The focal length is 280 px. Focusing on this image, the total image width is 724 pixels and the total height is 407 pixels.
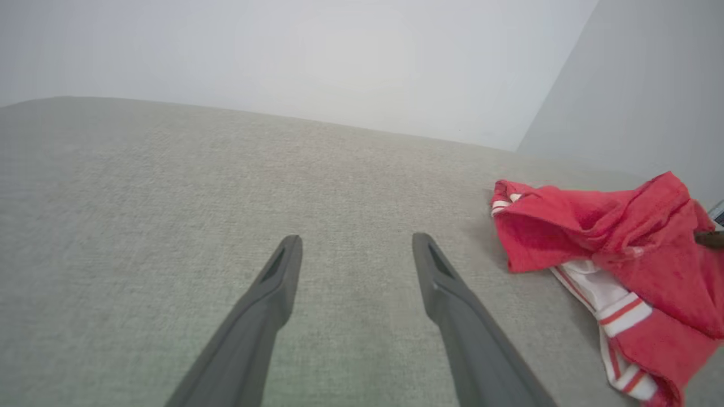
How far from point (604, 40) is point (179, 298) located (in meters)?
0.80

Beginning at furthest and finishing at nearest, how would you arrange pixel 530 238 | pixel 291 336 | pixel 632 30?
pixel 632 30 → pixel 530 238 → pixel 291 336

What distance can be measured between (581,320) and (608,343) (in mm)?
20

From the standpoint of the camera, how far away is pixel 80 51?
0.47 meters

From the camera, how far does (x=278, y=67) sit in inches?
21.22

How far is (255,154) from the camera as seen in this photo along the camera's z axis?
28.1cm

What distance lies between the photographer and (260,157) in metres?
0.28

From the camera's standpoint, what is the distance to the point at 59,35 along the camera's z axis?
1.497 feet

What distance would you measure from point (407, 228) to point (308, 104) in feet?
1.44

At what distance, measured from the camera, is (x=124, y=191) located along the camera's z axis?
21.2 centimetres

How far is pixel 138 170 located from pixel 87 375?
166 mm

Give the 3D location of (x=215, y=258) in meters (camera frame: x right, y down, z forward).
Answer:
(-0.094, 0.044, 0.178)

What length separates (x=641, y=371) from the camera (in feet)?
0.52

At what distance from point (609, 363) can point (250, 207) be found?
27.1 cm

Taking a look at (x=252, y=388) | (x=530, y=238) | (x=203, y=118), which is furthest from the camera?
(x=203, y=118)

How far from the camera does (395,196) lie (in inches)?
10.12

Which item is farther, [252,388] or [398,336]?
[398,336]

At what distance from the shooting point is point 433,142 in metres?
0.39

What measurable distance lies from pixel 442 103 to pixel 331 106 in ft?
0.79

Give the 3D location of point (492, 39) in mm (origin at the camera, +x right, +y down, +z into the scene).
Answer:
(261, -299, 541)

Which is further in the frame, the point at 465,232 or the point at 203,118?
the point at 203,118

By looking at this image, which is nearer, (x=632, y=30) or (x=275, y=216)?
(x=275, y=216)

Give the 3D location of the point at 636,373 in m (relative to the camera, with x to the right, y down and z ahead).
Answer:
(0.171, 0.115, 0.159)
